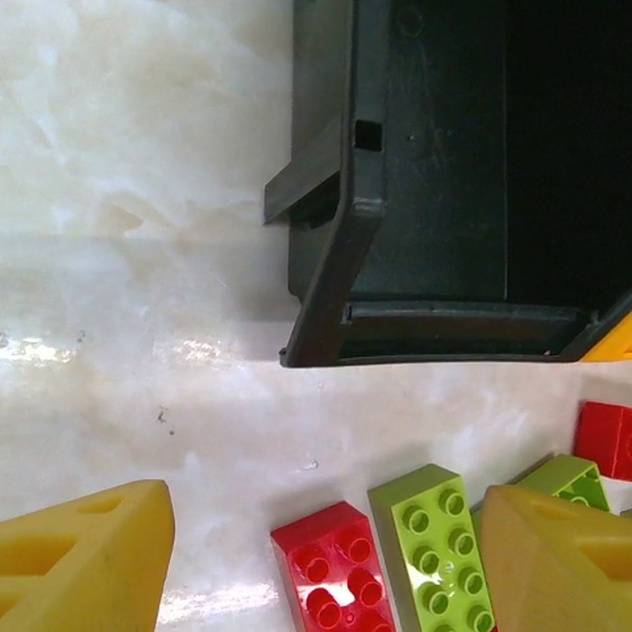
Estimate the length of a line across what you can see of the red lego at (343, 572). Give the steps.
Physical span ≈ 3.3 cm
Endpoints: (289, 587), (378, 563)
Span in the image = √((378 - 289)² + (587 - 563)²) = 92 px
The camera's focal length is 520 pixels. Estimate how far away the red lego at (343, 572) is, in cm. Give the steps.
Distance from the camera = focal length × physical span / span in the image = 520 × 3.3 / 92 = 18.7 cm
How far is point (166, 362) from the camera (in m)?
0.176
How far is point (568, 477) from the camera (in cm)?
21.6
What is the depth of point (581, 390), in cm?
24.6
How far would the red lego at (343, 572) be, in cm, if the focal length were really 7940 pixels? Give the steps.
Distance from the camera = focal length × physical span / span in the image = 7940 × 3.3 / 92 = 284.8 cm
